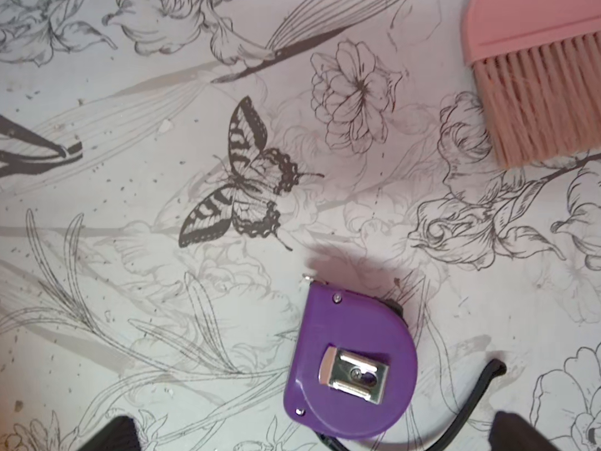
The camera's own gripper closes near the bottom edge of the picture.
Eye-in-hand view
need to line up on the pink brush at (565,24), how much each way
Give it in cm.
Right by 14.7 centimeters, then up by 8.8 centimeters.
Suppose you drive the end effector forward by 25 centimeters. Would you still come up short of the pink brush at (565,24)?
No.
